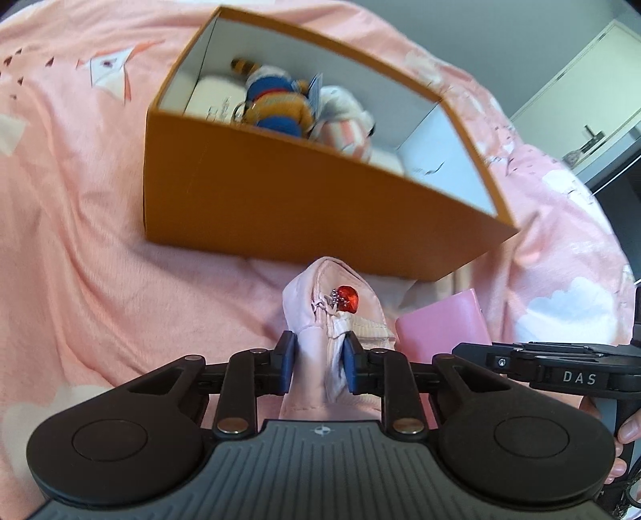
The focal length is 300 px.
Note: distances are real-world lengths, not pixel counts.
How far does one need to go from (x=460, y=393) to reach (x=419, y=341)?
0.565ft

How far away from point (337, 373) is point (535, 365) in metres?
0.135

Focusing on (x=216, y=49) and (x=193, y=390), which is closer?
(x=193, y=390)

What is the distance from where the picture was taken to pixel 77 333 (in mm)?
122

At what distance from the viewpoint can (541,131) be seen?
5.776ft

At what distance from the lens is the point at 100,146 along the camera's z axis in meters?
0.176

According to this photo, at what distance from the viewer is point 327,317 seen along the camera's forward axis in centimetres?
14.9

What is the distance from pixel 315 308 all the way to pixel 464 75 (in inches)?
55.28

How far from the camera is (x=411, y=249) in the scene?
241 mm

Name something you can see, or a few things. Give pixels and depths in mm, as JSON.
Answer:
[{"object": "pink bedspread", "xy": [80, 240], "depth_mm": 150}, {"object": "pale pink zip pouch", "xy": [333, 288], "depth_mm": 166}, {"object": "orange box", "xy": [301, 200], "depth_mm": 173}]

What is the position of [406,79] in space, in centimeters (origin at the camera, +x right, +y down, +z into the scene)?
(10.4, -22.8, 30.2)

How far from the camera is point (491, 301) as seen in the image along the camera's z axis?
28.6 centimetres

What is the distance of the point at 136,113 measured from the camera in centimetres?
20.9

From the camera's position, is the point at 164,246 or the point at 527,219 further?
the point at 527,219

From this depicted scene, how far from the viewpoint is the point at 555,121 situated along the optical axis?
1.617 meters

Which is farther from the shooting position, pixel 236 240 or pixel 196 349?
pixel 236 240

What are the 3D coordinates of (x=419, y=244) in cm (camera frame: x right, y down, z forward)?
(8.0, -1.8, 23.6)

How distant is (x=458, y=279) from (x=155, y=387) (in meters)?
0.334
